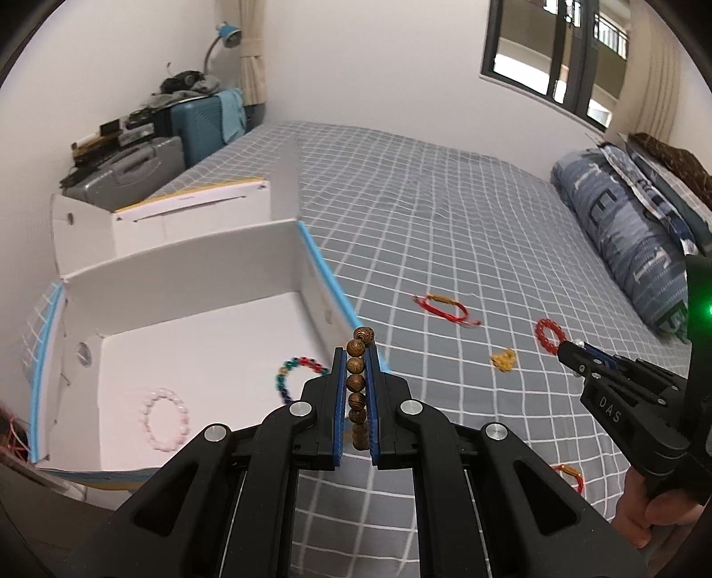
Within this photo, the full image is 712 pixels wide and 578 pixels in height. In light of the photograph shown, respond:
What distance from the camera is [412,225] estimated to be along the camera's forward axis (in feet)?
1.99

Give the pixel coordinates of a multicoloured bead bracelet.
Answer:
(299, 371)

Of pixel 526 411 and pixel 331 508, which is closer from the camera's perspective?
pixel 331 508

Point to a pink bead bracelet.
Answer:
[166,420]

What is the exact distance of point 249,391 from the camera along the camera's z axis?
27.6 centimetres

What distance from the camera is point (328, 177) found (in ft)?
2.51

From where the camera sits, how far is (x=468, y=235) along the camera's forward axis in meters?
0.61

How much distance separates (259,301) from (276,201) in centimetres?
19.7

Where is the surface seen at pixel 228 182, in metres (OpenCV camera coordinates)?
(-0.247, -0.215, 0.469)

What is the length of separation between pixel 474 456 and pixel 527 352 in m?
0.38

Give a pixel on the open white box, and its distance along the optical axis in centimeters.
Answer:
(187, 289), 30.2 centimeters

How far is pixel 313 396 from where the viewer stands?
0.282 feet

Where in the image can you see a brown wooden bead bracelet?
(357,383)

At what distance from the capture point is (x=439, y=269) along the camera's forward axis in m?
0.49

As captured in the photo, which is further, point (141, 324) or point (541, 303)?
point (541, 303)

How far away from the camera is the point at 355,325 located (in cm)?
21.9

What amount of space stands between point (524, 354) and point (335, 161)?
810mm

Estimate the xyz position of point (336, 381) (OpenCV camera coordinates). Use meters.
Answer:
(-0.006, 0.032, 0.095)

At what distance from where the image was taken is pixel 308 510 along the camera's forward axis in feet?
0.63

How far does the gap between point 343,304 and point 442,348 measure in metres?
0.18

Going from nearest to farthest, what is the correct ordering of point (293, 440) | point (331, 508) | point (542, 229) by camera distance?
point (293, 440)
point (331, 508)
point (542, 229)
